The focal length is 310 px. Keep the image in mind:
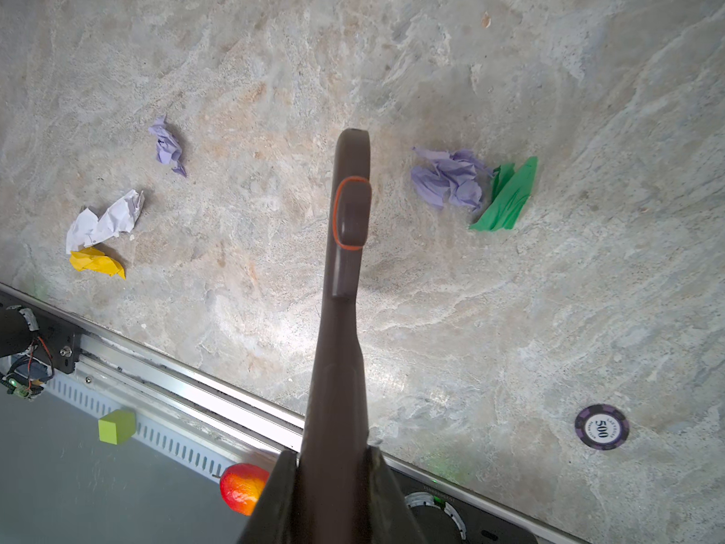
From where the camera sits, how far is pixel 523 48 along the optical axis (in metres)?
0.30

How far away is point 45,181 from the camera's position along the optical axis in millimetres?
383

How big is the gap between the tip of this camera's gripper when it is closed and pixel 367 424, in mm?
20

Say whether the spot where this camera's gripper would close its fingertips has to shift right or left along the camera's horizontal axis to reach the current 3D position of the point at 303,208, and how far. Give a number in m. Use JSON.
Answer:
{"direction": "left", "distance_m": 0.053}

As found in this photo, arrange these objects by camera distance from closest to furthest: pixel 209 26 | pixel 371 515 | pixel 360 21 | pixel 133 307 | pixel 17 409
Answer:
1. pixel 371 515
2. pixel 360 21
3. pixel 209 26
4. pixel 133 307
5. pixel 17 409

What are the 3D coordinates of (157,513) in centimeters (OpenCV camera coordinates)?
(-29.3, 32.3, 38.0)

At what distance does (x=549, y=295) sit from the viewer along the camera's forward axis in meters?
0.30

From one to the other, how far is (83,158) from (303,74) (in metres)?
0.32

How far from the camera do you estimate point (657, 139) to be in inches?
11.34

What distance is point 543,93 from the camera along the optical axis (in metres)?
0.30

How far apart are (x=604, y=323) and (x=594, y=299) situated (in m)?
0.02

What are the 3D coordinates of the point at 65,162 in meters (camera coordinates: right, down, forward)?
(-0.406, -0.141, 0.376)

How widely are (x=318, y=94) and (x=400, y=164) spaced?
11.1 cm

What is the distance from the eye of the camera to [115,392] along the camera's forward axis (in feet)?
1.25

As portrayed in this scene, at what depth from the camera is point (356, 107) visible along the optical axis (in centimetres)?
31.9

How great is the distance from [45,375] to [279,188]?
453mm

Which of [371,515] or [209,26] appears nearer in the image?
[371,515]

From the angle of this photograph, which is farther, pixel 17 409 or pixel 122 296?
pixel 17 409

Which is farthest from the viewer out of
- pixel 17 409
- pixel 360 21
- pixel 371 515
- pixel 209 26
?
pixel 17 409

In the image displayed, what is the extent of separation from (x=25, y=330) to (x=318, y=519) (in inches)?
22.51

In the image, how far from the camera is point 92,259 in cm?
35.1

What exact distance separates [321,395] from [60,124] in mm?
531

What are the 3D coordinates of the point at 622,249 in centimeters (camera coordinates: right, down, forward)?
(21.7, -1.6, 29.5)

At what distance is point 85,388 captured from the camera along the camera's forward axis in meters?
0.39

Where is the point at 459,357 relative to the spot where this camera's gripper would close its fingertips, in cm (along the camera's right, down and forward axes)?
(10.8, 2.5, 22.8)

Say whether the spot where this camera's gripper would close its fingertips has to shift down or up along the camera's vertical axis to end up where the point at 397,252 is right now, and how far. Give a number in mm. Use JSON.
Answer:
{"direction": "up", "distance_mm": 73}

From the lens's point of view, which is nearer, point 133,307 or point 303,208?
point 303,208
